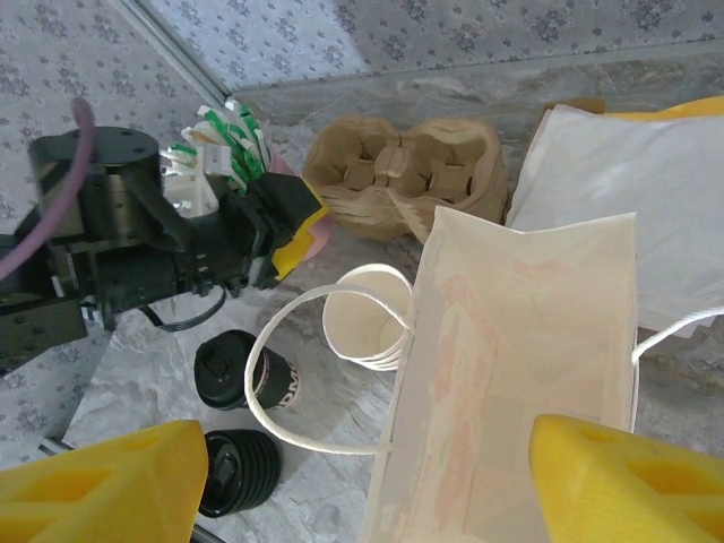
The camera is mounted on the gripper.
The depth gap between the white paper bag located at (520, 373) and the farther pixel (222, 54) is 38 cm.
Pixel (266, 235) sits 36 cm from the camera.
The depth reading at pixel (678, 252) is 39 cm.
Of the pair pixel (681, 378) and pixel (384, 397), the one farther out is pixel (384, 397).
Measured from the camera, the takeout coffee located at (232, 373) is 47 cm away.
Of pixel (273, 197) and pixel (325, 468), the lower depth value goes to pixel (273, 197).
